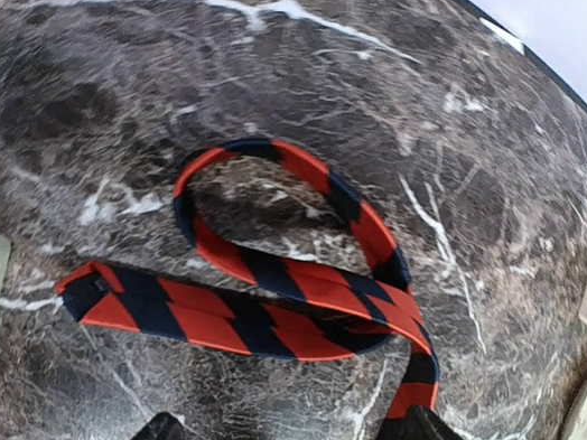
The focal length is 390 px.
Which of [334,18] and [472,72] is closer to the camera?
[334,18]

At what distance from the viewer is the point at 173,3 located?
0.635ft

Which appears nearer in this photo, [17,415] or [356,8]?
[17,415]

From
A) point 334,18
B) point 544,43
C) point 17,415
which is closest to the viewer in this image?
point 17,415

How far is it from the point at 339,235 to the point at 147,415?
0.158 metres

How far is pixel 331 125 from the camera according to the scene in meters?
0.229

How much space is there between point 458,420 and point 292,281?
0.734 feet

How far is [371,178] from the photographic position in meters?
0.240

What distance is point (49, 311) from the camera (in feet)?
0.565

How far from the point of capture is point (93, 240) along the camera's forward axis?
182 millimetres

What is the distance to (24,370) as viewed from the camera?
6.50 inches

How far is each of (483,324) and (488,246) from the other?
6.4 cm

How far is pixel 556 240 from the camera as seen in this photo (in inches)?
12.63

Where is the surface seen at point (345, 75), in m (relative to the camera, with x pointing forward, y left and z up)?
(0.233, -0.033, 0.092)

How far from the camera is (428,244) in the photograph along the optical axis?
10.12 inches

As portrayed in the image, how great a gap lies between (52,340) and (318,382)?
6.35 inches

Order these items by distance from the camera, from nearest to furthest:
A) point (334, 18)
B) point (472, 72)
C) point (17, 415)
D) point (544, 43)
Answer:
point (17, 415) < point (334, 18) < point (472, 72) < point (544, 43)

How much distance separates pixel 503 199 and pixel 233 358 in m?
0.243

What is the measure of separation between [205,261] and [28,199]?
0.103 m

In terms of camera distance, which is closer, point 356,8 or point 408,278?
point 408,278

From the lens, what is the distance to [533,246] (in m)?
0.306

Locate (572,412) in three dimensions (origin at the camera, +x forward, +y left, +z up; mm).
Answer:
(342, -343, -232)

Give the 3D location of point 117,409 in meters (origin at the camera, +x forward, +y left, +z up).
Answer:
(0.184, 0.100, -0.107)
